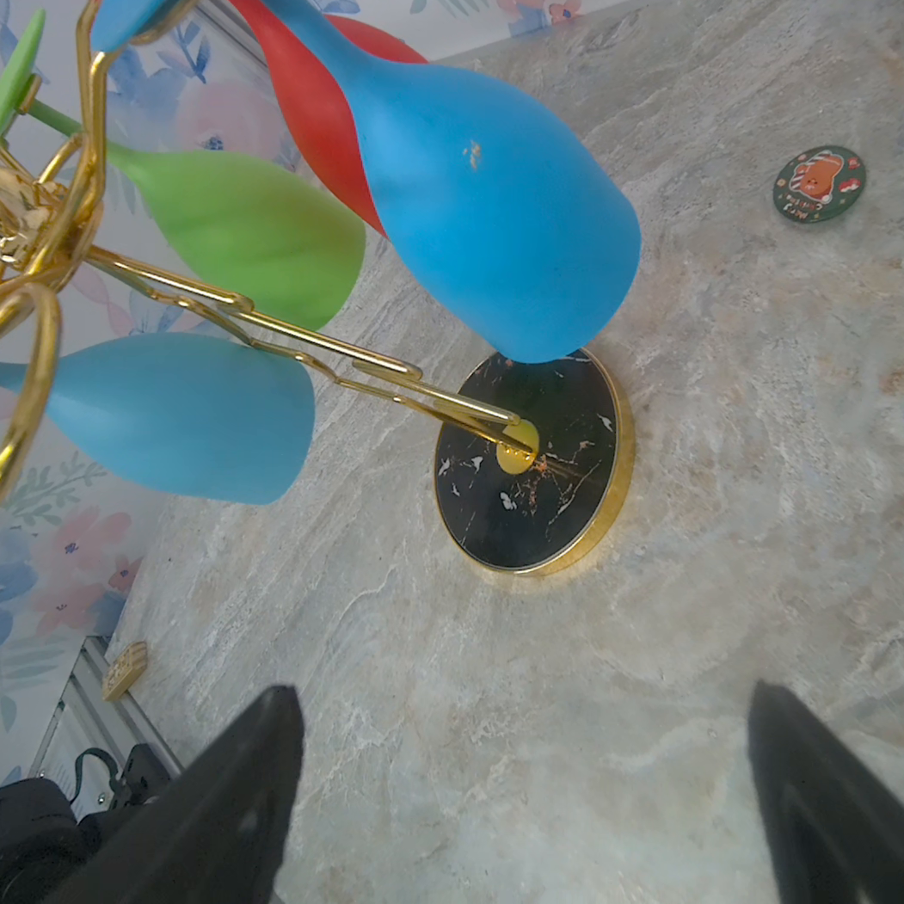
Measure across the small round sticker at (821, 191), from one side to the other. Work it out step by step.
Physical size ≈ 4.4 cm
Edge pixels: (803, 153), (834, 216)
Apparent size = √((834 − 803)² + (216 − 153)²) = 70 px
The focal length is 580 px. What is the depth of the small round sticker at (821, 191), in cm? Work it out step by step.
Distance = focal length × physical size / apparent size = 580 × 4.4 / 70 = 36.5 cm
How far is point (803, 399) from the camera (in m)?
0.316
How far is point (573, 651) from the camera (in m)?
0.348
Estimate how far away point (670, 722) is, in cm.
30.5
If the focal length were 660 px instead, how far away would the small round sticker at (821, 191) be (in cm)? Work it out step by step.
Distance = focal length × physical size / apparent size = 660 × 4.4 / 70 = 41.5 cm
